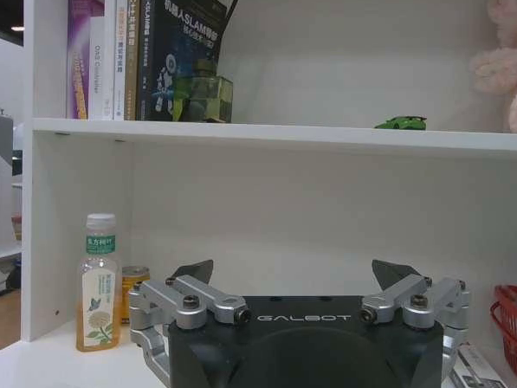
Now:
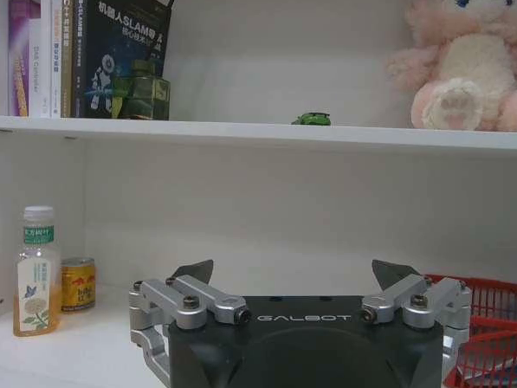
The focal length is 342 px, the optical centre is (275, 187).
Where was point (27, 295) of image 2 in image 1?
[91, 308]
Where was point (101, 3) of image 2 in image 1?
[167, 1]
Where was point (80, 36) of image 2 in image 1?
[146, 35]
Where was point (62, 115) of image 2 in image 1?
[126, 118]
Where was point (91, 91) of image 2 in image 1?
[156, 92]
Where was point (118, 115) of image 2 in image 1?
[179, 118]
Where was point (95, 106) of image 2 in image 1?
[159, 108]
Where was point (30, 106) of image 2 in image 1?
[90, 109]
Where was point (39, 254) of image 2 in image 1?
[101, 264]
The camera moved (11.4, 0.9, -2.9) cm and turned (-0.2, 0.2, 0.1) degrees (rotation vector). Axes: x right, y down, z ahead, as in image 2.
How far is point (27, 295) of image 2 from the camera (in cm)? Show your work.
Same point in image 1: (91, 308)
Lens distortion: small
Without the rotation = (91, 308) rotated by (0.2, -0.2, -0.1) degrees = (90, 307)
Disparity in x = 90 − 27 = 63 px
Pixels from centre = 90 − 275 = -185 px
Depth = (focal length × move right − pixels from centre × move ahead) ÷ disparity = (342 × 11.4 − (-185) × (-2.9)) ÷ 63 = (3898.8 − 536.5) ÷ 63 = 3362.3 ÷ 63 = 53.4 cm
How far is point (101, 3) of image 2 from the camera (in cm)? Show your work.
Same point in image 1: (167, 1)
Lens distortion: small
Without the rotation = (167, 1) rotated by (0.2, -0.2, -0.1) degrees = (165, -1)
Disparity in x = 165 − 101 = 64 px
Pixels from centre = 165 − 275 = -110 px
Depth = (focal length × move right − pixels from centre × move ahead) ÷ disparity = (342 × 11.4 − (-110) × (-2.9)) ÷ 64 = (3898.8 − 319) ÷ 64 = 3579.8 ÷ 64 = 55.9 cm
